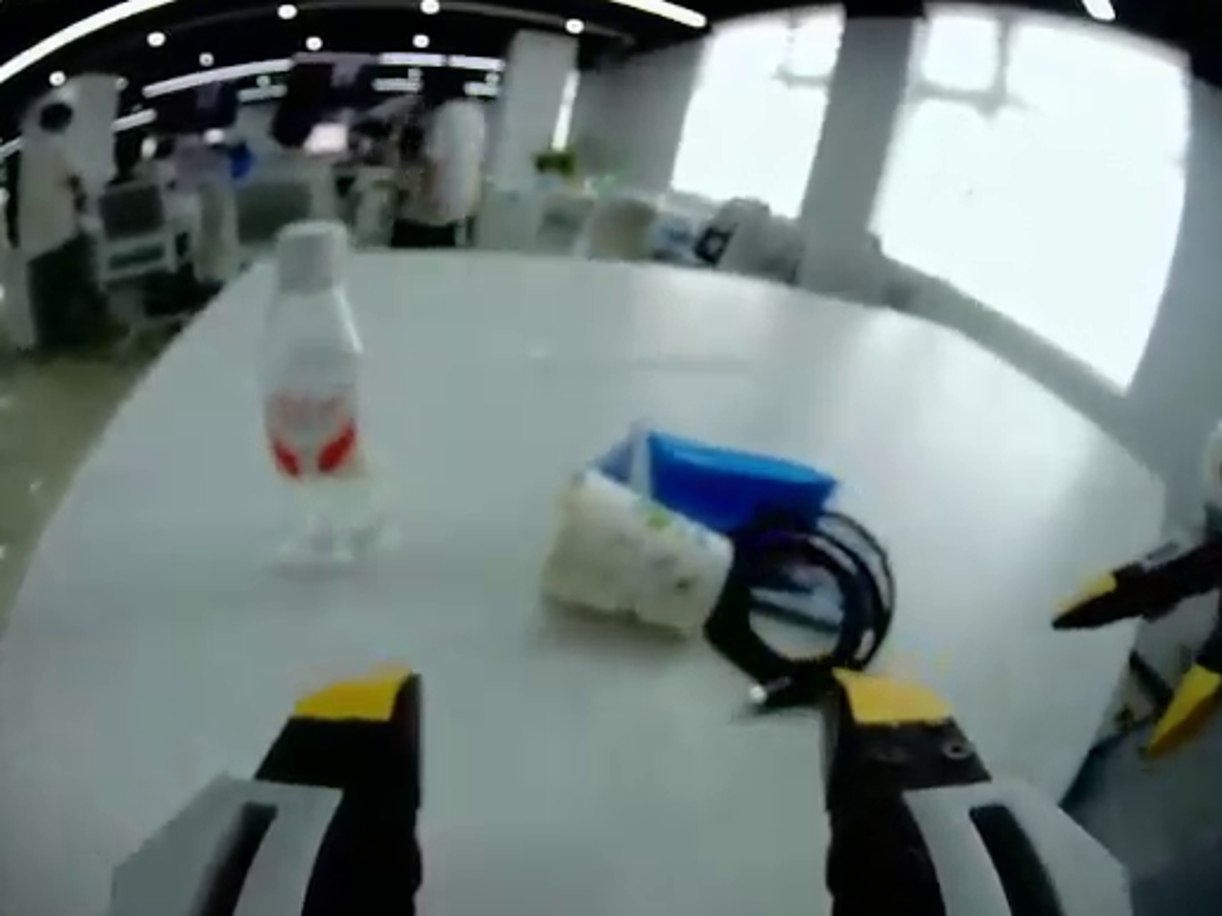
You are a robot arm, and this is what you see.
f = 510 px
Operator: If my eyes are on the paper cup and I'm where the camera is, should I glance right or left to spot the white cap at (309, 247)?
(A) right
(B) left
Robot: (B)
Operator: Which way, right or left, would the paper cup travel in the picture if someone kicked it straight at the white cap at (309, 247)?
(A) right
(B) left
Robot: (B)
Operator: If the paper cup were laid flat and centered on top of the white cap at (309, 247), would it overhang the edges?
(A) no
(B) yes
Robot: (B)
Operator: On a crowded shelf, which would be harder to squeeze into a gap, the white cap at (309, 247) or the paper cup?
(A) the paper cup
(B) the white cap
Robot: (A)
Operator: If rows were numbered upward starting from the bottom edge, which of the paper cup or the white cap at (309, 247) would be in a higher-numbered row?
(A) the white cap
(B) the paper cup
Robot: (A)
